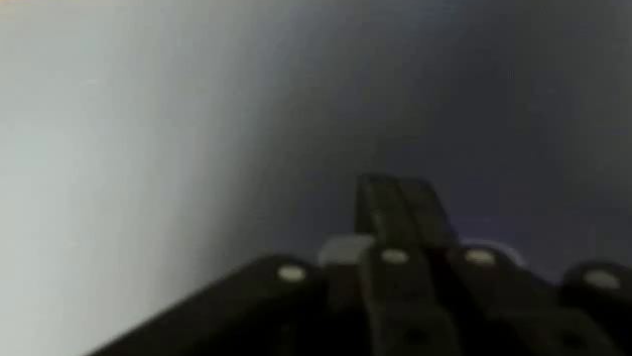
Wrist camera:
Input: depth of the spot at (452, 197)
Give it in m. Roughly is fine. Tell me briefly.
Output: The depth of the spot at (452, 197) is 0.20 m.
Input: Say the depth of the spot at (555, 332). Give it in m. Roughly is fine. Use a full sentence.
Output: The spot at (555, 332) lies at roughly 0.11 m from the camera.
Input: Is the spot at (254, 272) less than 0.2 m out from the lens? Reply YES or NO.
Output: YES
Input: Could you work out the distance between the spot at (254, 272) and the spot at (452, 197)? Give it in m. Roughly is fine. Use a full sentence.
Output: The actual distance between the spot at (254, 272) and the spot at (452, 197) is close to 0.09 m.
